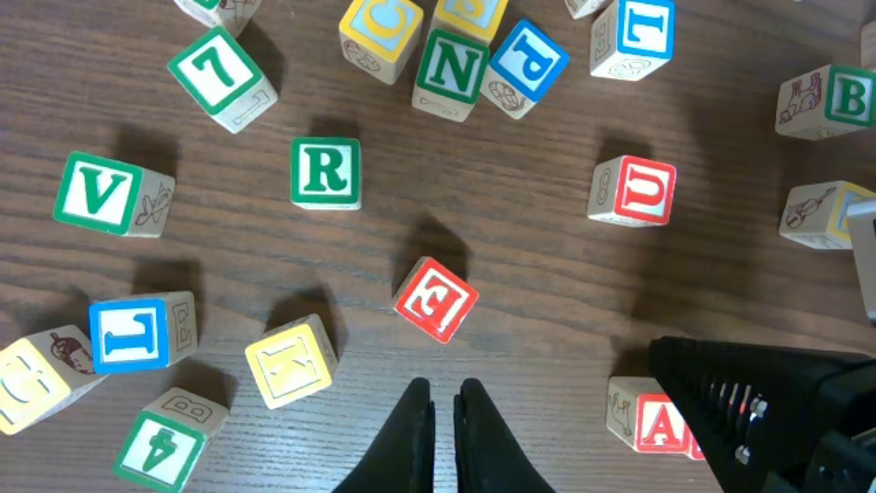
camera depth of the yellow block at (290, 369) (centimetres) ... 20
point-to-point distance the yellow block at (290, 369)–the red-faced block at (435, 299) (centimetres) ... 7
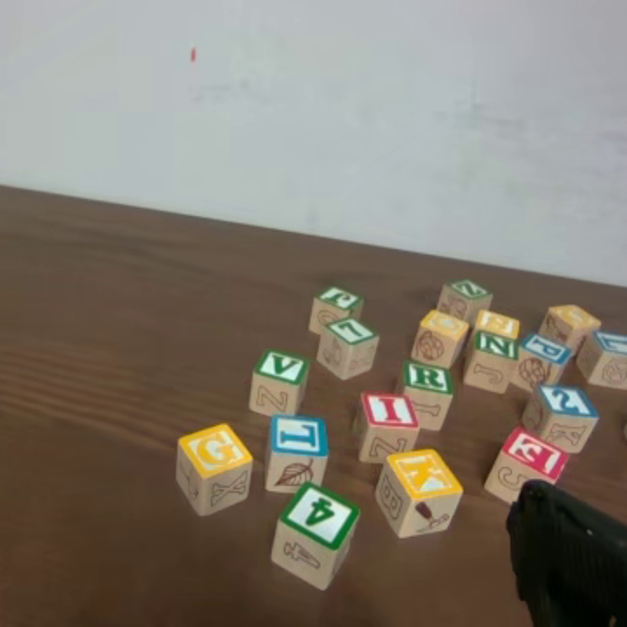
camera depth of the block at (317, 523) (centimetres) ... 26
